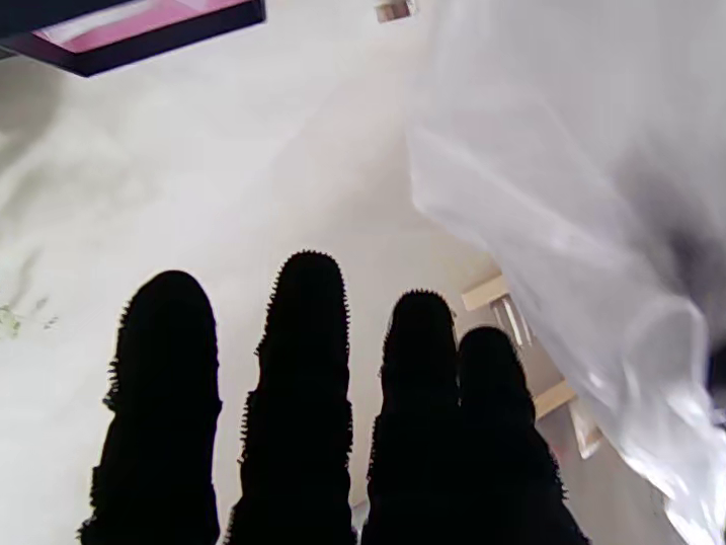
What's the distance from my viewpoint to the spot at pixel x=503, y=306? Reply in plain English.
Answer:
From where the picture was taken, the spot at pixel x=503, y=306 is about 0.763 metres away.
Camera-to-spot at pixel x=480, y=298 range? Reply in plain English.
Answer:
The range from the camera to the spot at pixel x=480, y=298 is 0.753 metres.
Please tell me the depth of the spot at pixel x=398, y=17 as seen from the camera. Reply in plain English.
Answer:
The spot at pixel x=398, y=17 has a depth from the camera of 0.705 metres.
